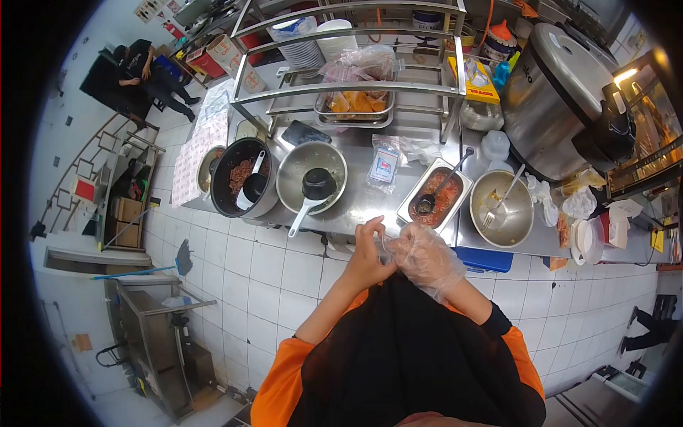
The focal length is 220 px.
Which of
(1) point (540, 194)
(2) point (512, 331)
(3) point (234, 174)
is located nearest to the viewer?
(2) point (512, 331)

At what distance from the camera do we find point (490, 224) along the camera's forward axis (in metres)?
0.518

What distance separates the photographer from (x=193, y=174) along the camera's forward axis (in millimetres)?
707

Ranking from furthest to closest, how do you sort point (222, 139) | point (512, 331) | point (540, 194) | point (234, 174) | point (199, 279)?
point (199, 279) → point (222, 139) → point (234, 174) → point (540, 194) → point (512, 331)

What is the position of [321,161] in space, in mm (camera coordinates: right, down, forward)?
(-117, -142, 601)

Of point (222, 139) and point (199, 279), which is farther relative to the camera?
point (199, 279)

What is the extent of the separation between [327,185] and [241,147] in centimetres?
38.0

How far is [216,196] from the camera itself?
1.809 ft

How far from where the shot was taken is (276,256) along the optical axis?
150.0 centimetres

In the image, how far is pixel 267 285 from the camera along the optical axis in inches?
58.80

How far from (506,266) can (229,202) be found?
112.9cm

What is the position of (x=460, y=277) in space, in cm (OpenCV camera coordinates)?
(16.9, 11.3, 33.8)

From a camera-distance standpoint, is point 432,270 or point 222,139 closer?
point 432,270

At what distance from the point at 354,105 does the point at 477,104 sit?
1.275ft

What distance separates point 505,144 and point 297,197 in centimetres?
62.2

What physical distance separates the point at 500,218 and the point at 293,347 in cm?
58.4

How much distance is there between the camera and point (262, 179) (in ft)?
1.972

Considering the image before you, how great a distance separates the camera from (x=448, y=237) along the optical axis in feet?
1.863

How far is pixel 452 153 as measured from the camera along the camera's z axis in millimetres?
577

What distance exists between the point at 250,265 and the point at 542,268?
217.8cm

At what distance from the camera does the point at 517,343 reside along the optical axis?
0.922 ft

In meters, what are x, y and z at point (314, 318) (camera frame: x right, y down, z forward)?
(-0.097, 0.210, 0.389)
